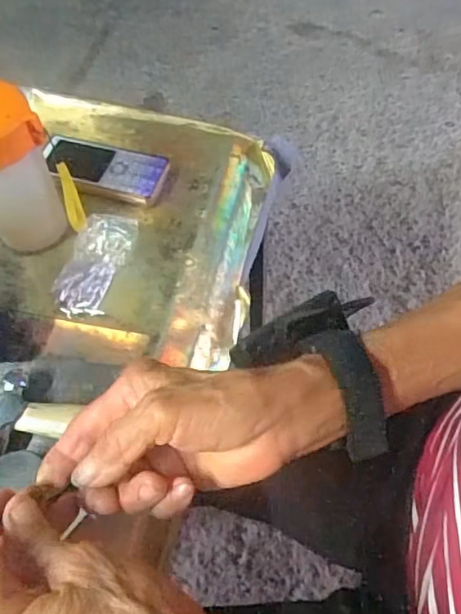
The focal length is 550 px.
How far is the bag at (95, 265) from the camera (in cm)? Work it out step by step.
Edges: (115, 215), (71, 317)
Real size parallel to the image plane ≈ 9.4 cm
Size in pixels = √((115 - 71)² + (317 - 215)²) = 111 px
Distance = focal length × real size / size in pixels = 550 × 9.4 / 111 = 46.6 cm
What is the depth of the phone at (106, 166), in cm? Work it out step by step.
Edges: (43, 155), (166, 179)
Real size parallel to the image plane ≈ 12.1 cm
Size in pixels = √((166 - 43)² + (179 - 155)²) = 125 px
Distance = focal length × real size / size in pixels = 550 × 12.1 / 125 = 53.2 cm
